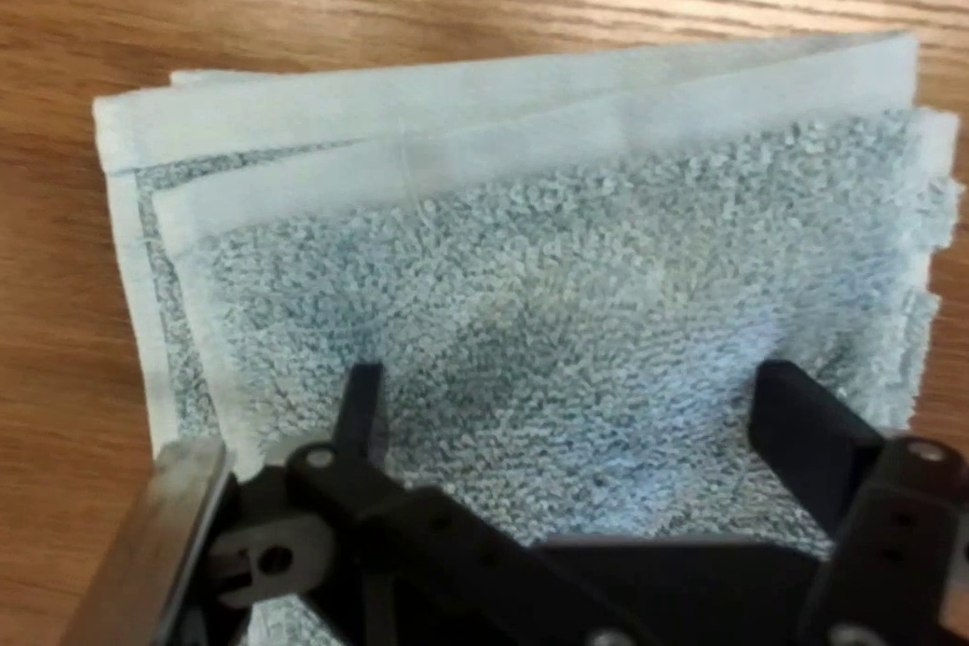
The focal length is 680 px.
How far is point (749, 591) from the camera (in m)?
0.084
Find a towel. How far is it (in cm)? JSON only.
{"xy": [533, 264], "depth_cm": 15.9}
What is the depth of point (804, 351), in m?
0.164
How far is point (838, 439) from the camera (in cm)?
12.6
